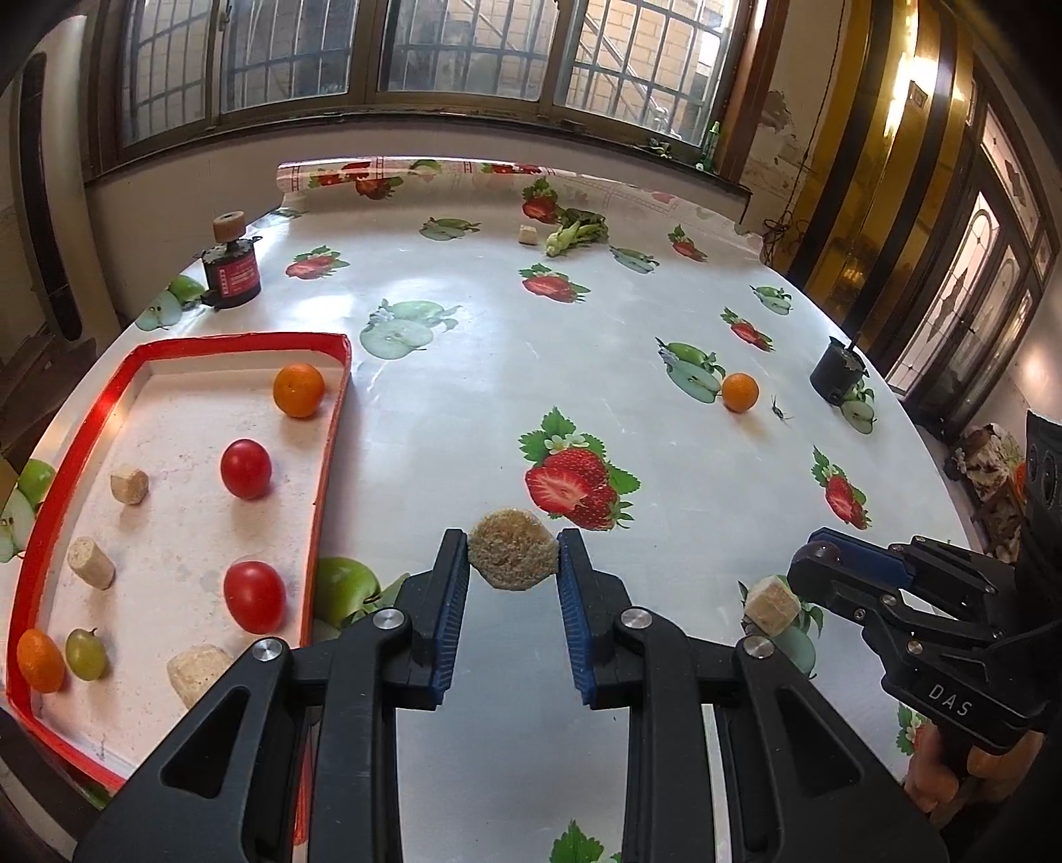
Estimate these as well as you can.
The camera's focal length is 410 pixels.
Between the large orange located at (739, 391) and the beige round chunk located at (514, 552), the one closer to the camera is the beige round chunk.
